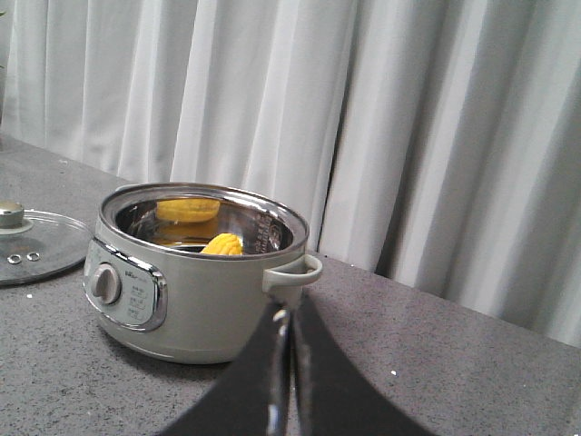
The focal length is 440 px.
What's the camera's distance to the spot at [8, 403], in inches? 15.1 inches
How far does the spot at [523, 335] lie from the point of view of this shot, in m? 0.658 metres
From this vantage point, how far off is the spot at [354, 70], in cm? 72.9 centimetres
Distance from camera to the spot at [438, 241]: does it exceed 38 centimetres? yep
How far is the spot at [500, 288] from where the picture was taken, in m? 0.692 metres
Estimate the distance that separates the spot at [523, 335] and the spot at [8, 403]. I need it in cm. 64.4 centimetres
